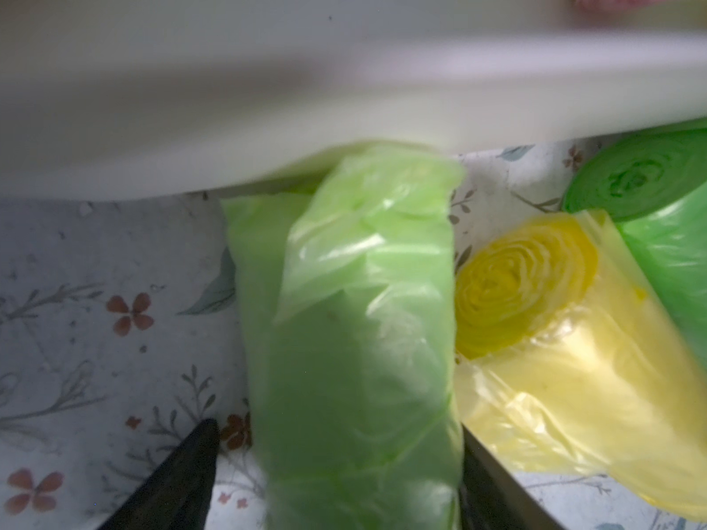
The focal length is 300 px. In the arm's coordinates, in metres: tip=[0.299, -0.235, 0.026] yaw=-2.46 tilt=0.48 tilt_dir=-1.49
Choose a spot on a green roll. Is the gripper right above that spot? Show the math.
Green roll: at (669, 184)
Going straight down, the gripper lands at: (317, 413)
Gap right in the image ≈ 0.107 m
Gap up in the image ≈ 0.074 m
Image right, in the arm's axes = (cos(yaw), sin(yaw)) = (cos(-2.46), sin(-2.46)) = (-0.777, -0.630)
Image up, in the arm's axes = (-sin(yaw), cos(yaw)) = (0.630, -0.777)
Move = gap right × image right + gap up × image up = 0.107 × (-0.777, -0.630) + 0.074 × (0.630, -0.777) = (-0.037, -0.125) m
Goal = tip + move = (0.299, -0.235) + (-0.037, -0.125) = (0.262, -0.360) m
Length of the move = √((-0.037)² + (-0.125)²) = 0.130 m
Lined up (within 0.02 m)? 0.130 ≥ 0.02, so no
